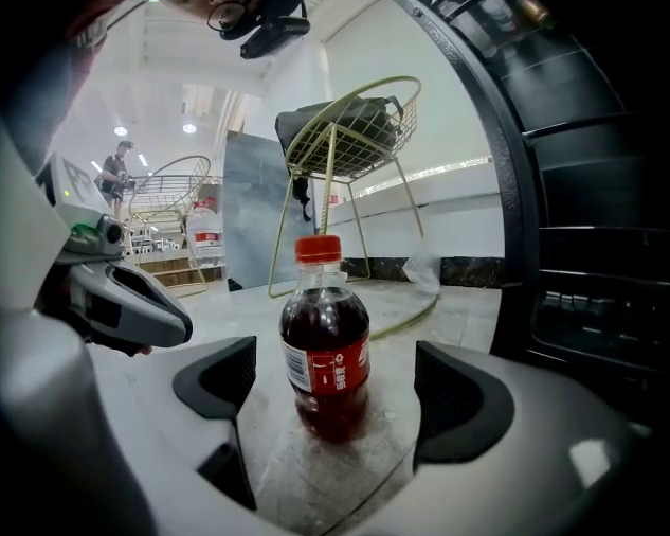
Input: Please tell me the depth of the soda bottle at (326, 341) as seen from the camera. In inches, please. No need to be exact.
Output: 3
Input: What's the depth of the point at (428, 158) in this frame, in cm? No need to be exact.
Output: 62
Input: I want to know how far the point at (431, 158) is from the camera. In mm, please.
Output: 608
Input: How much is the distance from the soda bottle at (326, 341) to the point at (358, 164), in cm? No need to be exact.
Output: 57
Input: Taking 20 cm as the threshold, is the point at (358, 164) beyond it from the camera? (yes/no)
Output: yes
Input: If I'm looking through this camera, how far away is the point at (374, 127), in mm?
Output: 322
